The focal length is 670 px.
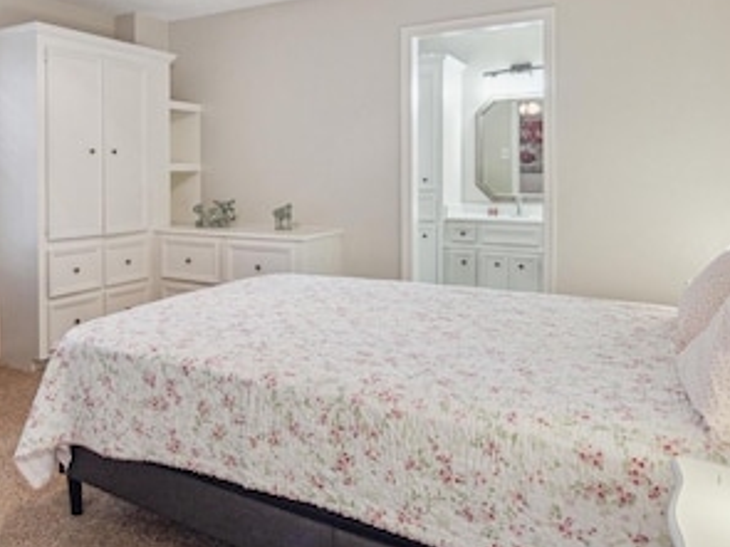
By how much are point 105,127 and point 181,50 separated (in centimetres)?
122

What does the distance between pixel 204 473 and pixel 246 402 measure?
0.29 m

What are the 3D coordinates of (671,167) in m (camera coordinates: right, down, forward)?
(1.59, -0.60, 3.89)

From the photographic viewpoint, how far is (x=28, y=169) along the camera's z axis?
383cm

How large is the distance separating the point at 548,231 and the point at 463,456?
2.67m

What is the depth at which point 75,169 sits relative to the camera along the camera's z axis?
13.4 feet

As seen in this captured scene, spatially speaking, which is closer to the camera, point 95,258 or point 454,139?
point 95,258

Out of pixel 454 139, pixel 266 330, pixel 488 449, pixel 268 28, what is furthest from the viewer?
pixel 454 139

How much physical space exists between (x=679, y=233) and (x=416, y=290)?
5.33 feet

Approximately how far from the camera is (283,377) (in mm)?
1945

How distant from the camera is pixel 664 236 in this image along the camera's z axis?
3962mm

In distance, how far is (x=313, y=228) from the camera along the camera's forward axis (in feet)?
15.7

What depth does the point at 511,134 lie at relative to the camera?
594 centimetres

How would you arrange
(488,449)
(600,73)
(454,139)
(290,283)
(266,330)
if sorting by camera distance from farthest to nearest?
(454,139) → (600,73) → (290,283) → (266,330) → (488,449)

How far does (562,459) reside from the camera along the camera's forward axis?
165 centimetres

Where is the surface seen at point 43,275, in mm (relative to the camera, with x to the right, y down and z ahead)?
(-2014, 28, 3923)

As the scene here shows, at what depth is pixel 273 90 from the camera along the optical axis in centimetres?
483

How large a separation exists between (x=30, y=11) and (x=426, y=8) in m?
2.75

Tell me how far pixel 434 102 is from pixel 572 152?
1649 millimetres

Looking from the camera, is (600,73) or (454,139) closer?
(600,73)

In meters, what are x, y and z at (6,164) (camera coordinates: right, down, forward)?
(-2.31, -0.68, 3.90)

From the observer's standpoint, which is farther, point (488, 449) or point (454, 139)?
point (454, 139)

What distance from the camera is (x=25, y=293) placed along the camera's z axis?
3970 millimetres
